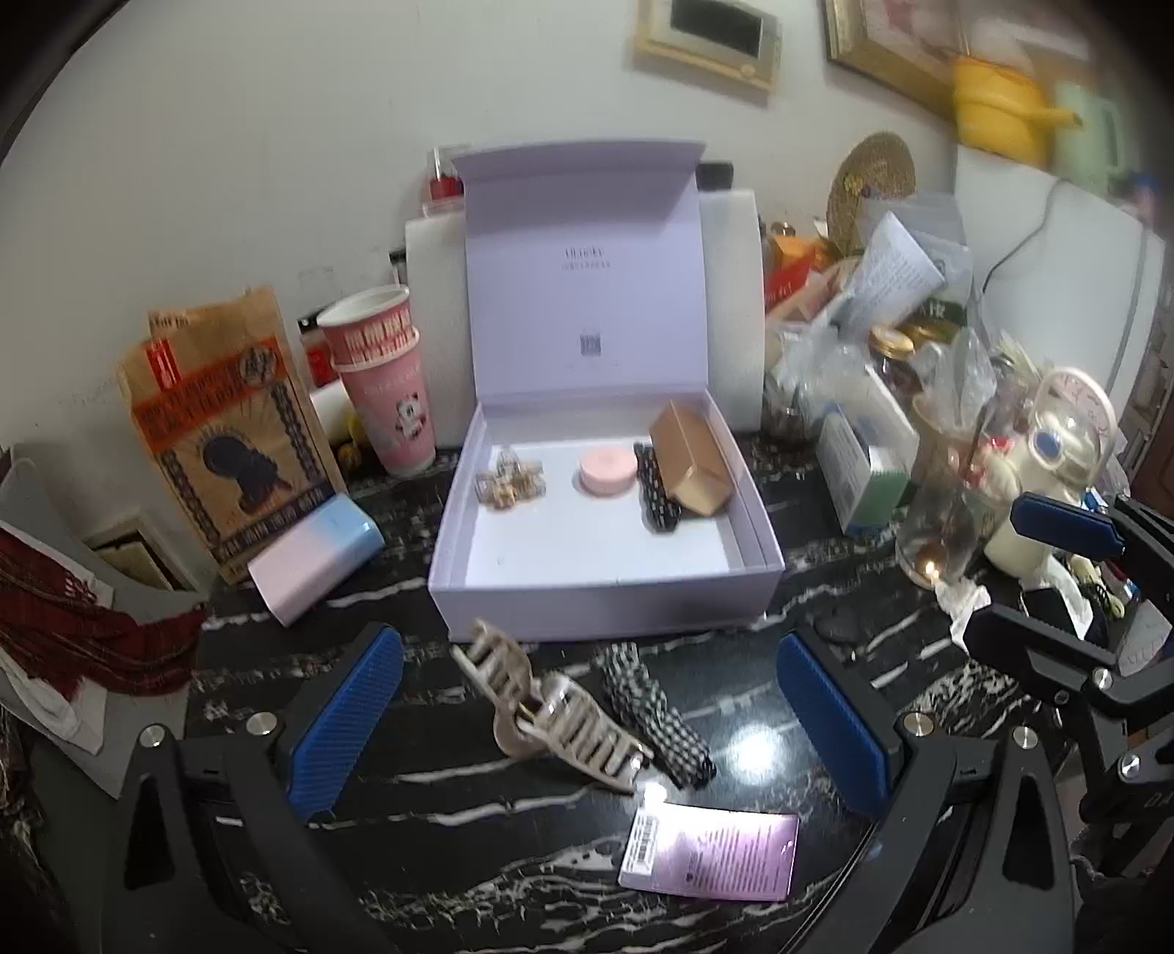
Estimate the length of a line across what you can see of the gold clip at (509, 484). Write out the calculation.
Actual size: about 4.8 cm
Opposite edges: (501, 450), (514, 504)
Apparent size = sqrt((514 - 501)^2 + (504 - 450)^2) = 56 px
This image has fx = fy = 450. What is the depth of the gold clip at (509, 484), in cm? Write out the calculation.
Distance = focal length * actual size / apparent size = 450 * 4.8 / 56 = 38.6 cm
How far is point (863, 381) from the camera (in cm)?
35.1
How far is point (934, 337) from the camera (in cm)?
39.7
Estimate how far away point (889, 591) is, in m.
0.30
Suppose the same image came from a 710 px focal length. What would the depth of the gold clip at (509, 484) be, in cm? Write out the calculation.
Distance = focal length * actual size / apparent size = 710 * 4.8 / 56 = 60.9 cm
